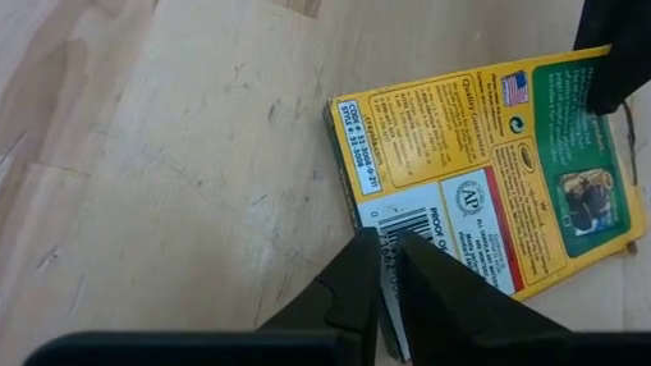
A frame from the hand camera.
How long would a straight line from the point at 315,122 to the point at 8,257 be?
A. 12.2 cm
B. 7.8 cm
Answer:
B
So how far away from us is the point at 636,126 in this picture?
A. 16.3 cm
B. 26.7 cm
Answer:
A
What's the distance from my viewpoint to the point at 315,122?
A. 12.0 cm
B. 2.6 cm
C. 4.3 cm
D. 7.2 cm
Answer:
A
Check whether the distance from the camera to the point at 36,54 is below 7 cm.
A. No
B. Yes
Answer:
A
